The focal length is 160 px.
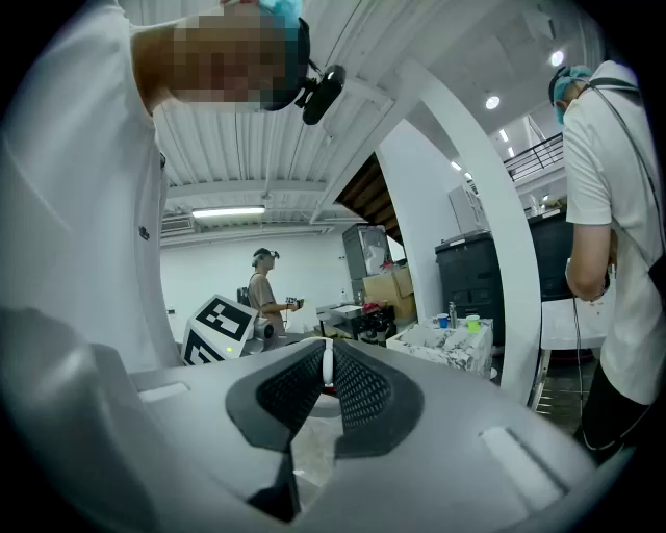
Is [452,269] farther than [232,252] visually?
No

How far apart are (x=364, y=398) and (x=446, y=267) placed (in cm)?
153.8

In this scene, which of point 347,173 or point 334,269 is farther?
point 334,269

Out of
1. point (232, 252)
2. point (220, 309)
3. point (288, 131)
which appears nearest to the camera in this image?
point (220, 309)

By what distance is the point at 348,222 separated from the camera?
3487mm

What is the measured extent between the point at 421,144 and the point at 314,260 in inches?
128.17

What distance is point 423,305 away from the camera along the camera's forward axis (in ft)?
4.577

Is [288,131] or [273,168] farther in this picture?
[273,168]

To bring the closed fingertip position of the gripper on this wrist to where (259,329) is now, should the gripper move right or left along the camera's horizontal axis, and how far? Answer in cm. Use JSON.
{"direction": "left", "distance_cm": 8.0}

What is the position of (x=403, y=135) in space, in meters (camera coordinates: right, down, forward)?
(1.113, -2.029, 1.938)

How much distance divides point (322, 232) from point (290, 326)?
2.334m

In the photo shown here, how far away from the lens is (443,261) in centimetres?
124.9

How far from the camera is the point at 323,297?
3580 millimetres

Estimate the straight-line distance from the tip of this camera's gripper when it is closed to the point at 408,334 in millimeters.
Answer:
957

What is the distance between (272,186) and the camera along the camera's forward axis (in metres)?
2.098

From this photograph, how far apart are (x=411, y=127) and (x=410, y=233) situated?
97.94 inches

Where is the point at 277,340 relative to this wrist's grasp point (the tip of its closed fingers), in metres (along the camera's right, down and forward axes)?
(-0.067, 0.049, 0.083)

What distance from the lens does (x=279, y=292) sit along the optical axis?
10.539ft

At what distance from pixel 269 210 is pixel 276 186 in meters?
0.770

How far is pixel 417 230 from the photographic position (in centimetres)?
152.3

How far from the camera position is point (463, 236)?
1.064 m

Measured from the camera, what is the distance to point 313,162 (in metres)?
1.978

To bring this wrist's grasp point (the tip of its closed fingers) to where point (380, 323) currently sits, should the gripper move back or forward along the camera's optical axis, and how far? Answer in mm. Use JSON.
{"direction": "forward", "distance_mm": 1285}

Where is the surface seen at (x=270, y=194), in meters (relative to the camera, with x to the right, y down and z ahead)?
(-0.962, -1.079, 2.196)

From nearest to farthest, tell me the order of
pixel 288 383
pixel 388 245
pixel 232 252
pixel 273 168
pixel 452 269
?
pixel 288 383
pixel 452 269
pixel 273 168
pixel 388 245
pixel 232 252

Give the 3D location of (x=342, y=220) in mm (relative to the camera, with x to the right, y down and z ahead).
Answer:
(229, -993, 3440)

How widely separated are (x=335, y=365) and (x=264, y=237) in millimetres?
3615
